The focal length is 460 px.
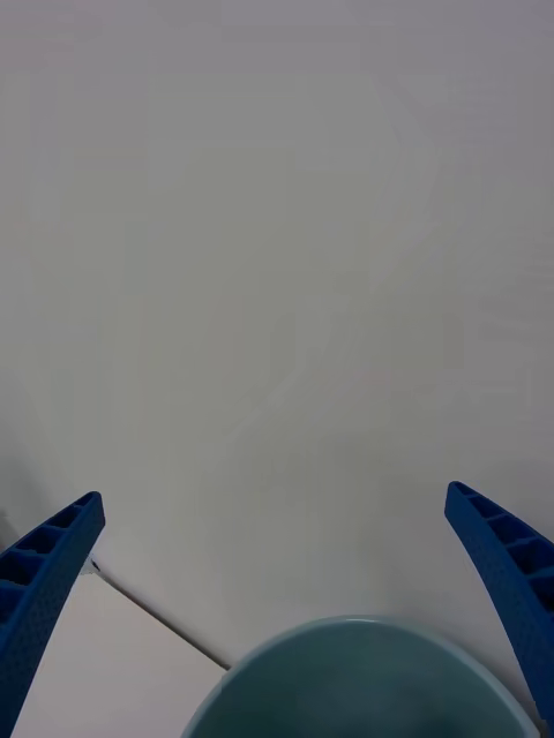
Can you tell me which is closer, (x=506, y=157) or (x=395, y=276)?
(x=506, y=157)

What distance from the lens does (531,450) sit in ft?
0.558

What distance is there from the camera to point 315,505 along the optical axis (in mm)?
270

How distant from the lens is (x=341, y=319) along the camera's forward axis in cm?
20.2

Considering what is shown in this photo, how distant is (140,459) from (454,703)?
0.289 metres

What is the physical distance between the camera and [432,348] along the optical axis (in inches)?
7.06

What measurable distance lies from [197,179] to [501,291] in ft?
0.493

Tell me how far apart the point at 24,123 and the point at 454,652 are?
406 millimetres

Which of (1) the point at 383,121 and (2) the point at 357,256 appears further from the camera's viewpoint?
(2) the point at 357,256

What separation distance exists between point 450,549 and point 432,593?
0.038 m

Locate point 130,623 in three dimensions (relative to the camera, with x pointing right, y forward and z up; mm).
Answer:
(-188, 600, -335)

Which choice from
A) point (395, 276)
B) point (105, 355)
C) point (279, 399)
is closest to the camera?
point (395, 276)

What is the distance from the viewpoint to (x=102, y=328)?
0.352 m

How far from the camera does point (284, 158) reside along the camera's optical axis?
0.187 metres

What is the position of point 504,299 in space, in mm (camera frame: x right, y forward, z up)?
(80, 154, 25)

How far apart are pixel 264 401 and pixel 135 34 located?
19.3cm

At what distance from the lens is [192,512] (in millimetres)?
382

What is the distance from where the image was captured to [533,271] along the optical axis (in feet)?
0.478

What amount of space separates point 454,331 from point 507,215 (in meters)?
0.044

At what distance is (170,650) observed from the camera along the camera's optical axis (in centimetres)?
54.0

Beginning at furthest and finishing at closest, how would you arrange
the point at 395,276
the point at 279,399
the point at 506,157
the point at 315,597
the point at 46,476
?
the point at 46,476
the point at 315,597
the point at 279,399
the point at 395,276
the point at 506,157

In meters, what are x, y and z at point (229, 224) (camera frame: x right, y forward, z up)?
(-0.021, 0.222, 0.073)

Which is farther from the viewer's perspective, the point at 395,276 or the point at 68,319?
the point at 68,319
